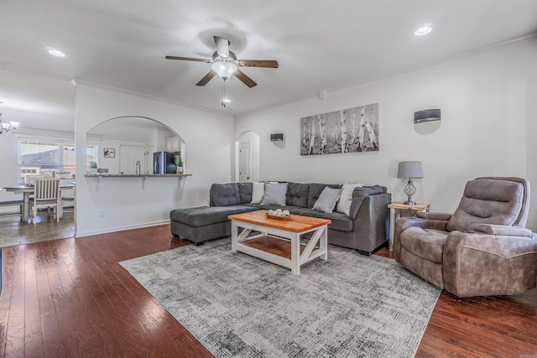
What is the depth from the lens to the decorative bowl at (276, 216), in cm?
312.7
